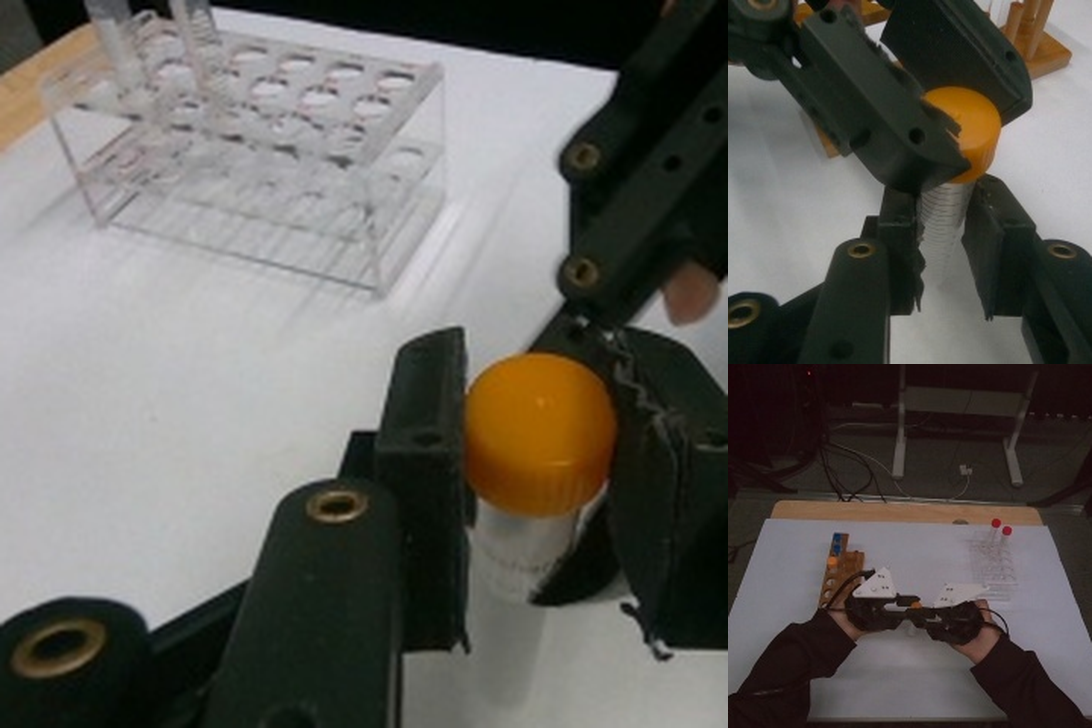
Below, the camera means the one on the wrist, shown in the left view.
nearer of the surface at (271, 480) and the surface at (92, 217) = the surface at (271, 480)
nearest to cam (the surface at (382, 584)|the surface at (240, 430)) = the surface at (382, 584)
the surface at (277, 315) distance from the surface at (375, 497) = 25.9 centimeters
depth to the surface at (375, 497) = 7.3 centimeters
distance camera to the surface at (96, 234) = 37.5 centimeters
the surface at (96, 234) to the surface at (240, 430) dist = 15.1 centimeters
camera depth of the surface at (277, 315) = 32.7 centimeters
